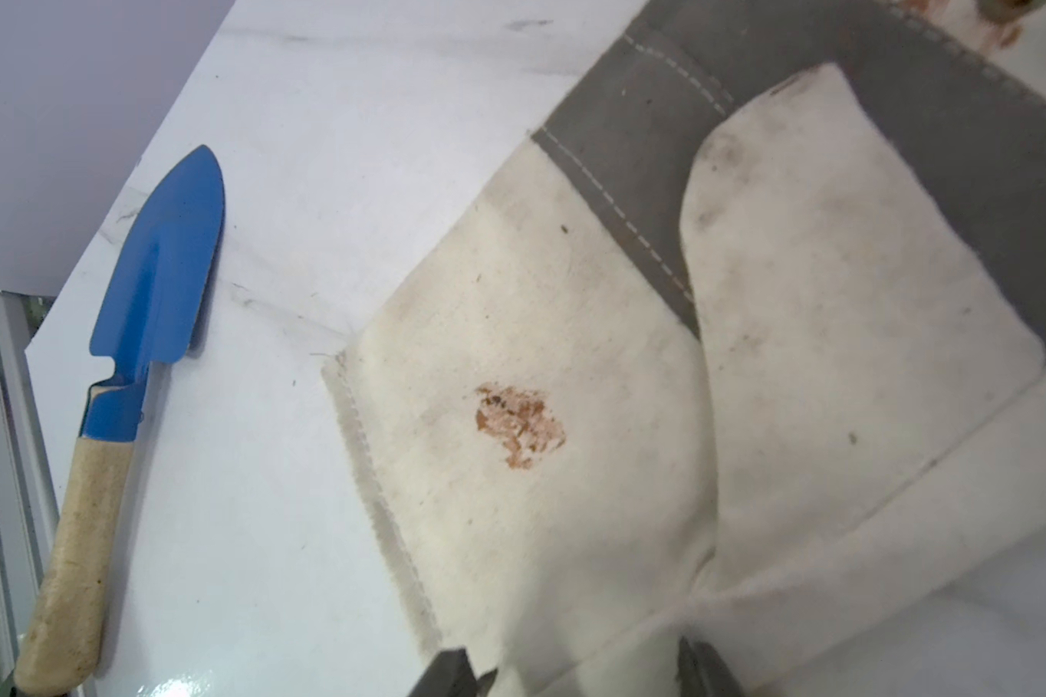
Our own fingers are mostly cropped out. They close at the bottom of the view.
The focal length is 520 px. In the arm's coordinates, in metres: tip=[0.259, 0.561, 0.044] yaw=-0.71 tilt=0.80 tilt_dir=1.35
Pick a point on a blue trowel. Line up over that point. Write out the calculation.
Blue trowel: pixel (162, 267)
Spot straight below the gripper: (603, 661)
Gap right in the image ≈ -0.198 m
Gap up in the image ≈ 0.121 m
Image right, in the arm's axes = (cos(yaw), sin(yaw)) = (cos(-0.71), sin(-0.71)) = (0.758, -0.652)
Image up, in the arm's axes = (-sin(yaw), cos(yaw)) = (0.652, 0.758)
Move = gap right × image right + gap up × image up = -0.198 × (0.758, -0.652) + 0.121 × (0.652, 0.758) = (-0.071, 0.221) m
New position = tip + move = (0.259, 0.561) + (-0.071, 0.221) = (0.188, 0.782) m
Length of the move = √((-0.071)² + 0.221²) = 0.232 m
Lined up before the move (within 0.02 m)? 0.232 ≥ 0.02, so no
